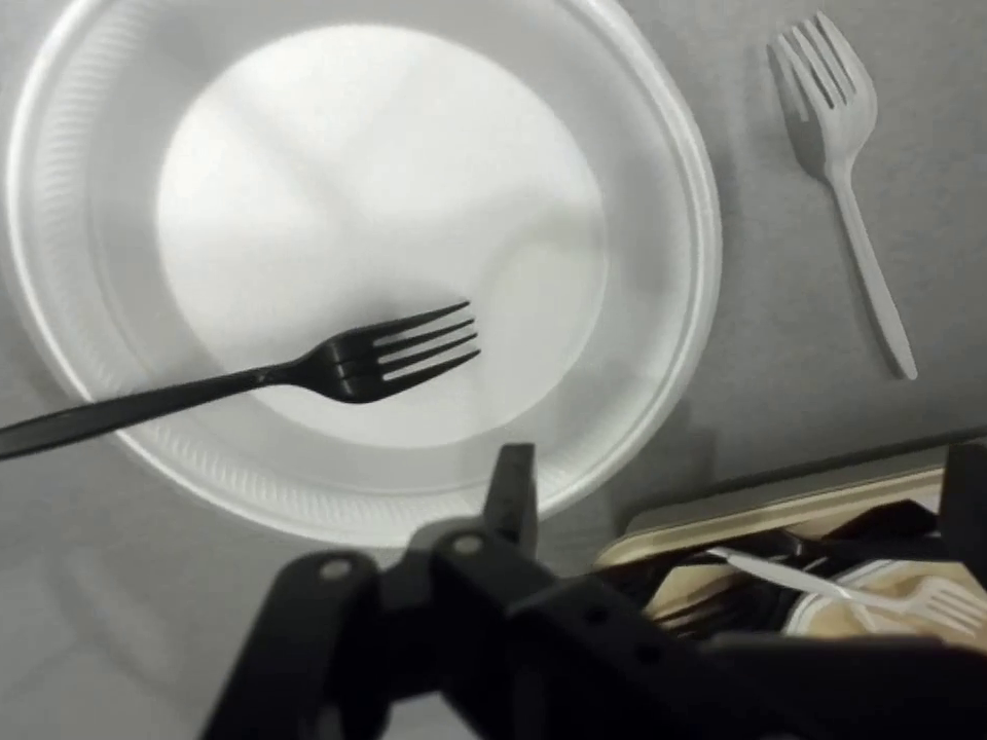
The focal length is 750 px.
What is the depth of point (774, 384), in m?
0.311
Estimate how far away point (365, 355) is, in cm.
26.6
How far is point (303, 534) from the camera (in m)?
0.295
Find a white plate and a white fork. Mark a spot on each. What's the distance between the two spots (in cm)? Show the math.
White plate: at (296, 171), depth ≈ 25.0 cm
White fork: at (941, 602), depth ≈ 34.1 cm
Gap across the image ≈ 30.8 cm
Depth gap = 34.1 - 25.0 = 9.1 cm
Total distance = √(gap across the image² + depth gap²) = √(30.8² + 9.1²) = 32.1 cm
